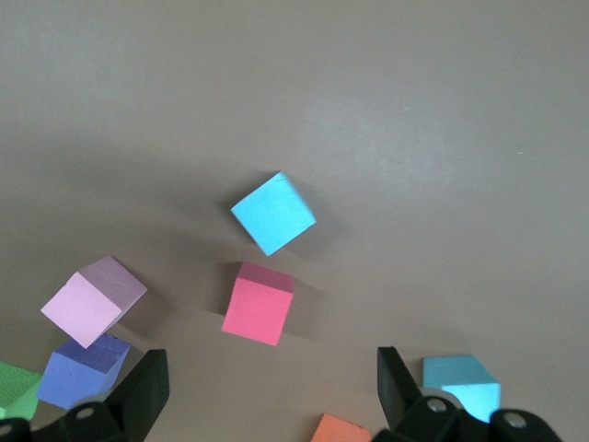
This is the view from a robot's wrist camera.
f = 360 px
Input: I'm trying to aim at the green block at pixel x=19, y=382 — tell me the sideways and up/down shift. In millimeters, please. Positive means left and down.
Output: (319, 161)
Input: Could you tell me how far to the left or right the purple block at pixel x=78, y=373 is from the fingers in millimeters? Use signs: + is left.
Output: 215
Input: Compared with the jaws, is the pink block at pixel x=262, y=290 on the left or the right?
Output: left
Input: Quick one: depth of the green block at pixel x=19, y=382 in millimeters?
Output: 423
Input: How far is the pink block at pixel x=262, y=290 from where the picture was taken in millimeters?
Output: 357
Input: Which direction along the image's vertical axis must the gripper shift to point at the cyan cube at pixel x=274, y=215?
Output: up
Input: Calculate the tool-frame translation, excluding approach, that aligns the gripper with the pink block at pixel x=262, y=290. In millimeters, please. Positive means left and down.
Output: (21, 31)
